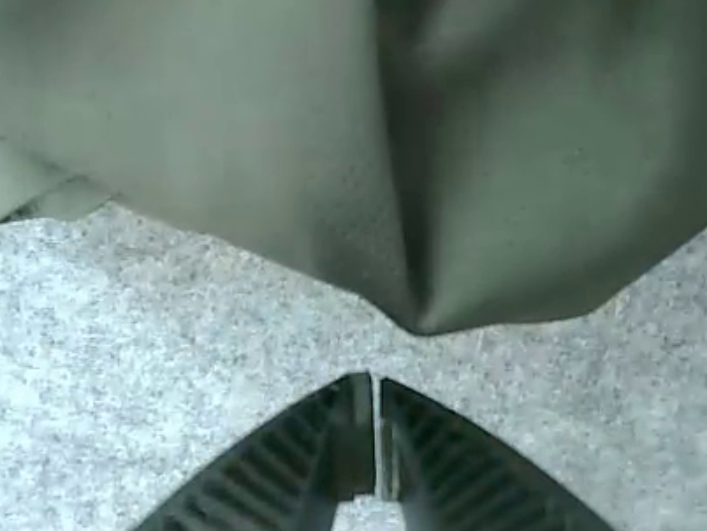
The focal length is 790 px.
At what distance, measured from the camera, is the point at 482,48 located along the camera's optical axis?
115 millimetres

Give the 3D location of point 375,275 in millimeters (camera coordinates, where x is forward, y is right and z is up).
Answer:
(106, 3, -1)

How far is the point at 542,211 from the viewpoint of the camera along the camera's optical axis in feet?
0.376

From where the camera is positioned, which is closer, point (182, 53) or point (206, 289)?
point (182, 53)

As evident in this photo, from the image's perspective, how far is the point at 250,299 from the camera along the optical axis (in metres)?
0.205

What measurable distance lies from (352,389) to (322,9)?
6.1cm

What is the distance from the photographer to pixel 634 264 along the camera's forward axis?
4.78 inches

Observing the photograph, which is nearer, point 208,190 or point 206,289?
point 208,190

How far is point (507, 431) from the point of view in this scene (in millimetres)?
208

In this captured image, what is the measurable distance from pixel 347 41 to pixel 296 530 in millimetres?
59

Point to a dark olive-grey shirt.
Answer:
[387,102]

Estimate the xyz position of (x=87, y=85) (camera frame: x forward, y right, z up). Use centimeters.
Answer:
(10.5, -3.4, 2.3)

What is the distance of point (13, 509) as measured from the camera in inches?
9.31

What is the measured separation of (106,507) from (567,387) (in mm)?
134

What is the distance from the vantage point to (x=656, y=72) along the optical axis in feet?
0.371

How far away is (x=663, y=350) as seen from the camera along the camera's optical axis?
0.638 feet

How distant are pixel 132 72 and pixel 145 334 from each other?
0.120 meters

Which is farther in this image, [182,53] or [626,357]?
[626,357]
